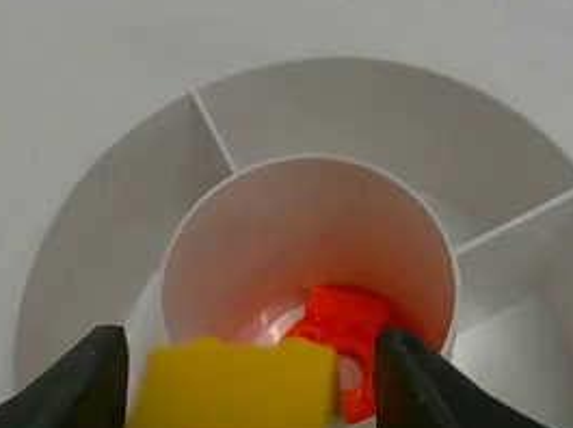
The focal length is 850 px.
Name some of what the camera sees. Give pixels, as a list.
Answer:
- red-orange brick [349, 336]

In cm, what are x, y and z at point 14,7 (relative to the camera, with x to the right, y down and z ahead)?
(-12.0, -9.1, 37.1)

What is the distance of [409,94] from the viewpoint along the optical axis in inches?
8.80

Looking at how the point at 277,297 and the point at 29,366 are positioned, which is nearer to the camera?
the point at 29,366

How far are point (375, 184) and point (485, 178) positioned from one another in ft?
0.191

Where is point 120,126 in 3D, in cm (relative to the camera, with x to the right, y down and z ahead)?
(-6.6, -3.5, 33.8)

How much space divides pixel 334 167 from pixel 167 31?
19.3cm

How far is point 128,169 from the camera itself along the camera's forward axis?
0.230m

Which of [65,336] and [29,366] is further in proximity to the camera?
[65,336]

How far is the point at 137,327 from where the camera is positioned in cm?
27.2

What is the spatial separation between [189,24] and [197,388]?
0.820 feet

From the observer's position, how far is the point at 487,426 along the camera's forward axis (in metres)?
0.098

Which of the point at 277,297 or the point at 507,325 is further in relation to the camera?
the point at 507,325

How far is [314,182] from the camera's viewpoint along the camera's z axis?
0.190 meters

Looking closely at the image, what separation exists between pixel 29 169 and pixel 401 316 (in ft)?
0.562

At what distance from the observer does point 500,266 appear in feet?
0.747

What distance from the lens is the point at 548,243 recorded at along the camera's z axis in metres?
0.228

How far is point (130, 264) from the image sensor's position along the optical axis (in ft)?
0.838
